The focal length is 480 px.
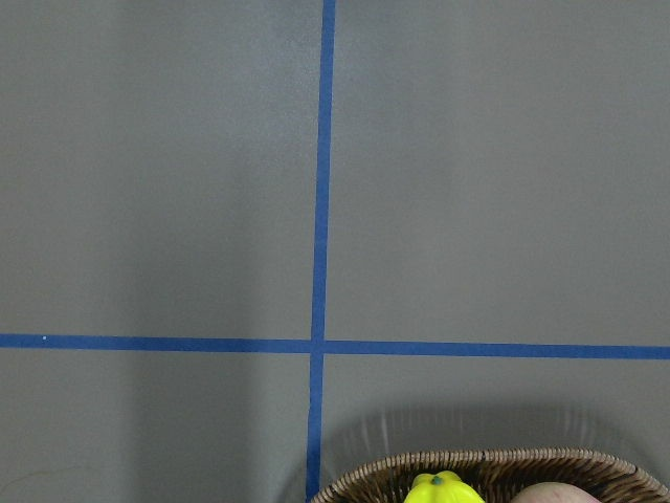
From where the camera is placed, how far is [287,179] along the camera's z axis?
1.232 ft

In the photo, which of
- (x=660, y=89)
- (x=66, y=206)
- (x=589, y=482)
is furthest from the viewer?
(x=660, y=89)

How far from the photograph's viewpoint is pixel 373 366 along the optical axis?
36.7 cm

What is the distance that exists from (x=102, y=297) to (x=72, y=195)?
0.081 metres

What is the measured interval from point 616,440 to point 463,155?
0.249m

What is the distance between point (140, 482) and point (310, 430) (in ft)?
0.423

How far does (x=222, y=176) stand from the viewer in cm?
37.3

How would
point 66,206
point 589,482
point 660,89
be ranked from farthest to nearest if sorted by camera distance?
1. point 660,89
2. point 66,206
3. point 589,482

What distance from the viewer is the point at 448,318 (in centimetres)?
37.2

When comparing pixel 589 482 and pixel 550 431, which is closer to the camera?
pixel 589 482

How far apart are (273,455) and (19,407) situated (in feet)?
0.623

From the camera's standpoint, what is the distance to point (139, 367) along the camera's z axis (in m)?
0.359

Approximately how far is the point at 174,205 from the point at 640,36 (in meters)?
0.404

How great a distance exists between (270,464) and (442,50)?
34.8cm

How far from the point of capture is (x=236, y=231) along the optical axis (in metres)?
0.370

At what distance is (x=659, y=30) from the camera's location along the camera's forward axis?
15.72 inches

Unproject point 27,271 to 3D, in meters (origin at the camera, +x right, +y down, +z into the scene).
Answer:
(-0.231, 0.017, 0.361)

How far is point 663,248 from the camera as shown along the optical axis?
38.4 cm

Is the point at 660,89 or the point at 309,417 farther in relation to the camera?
the point at 660,89

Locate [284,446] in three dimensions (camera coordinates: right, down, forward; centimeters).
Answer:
(-3.8, 14.6, 35.9)

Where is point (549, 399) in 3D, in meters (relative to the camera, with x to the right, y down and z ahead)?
(0.164, 0.115, 0.370)

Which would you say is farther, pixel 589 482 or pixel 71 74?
pixel 71 74

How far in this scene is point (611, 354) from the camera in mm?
376
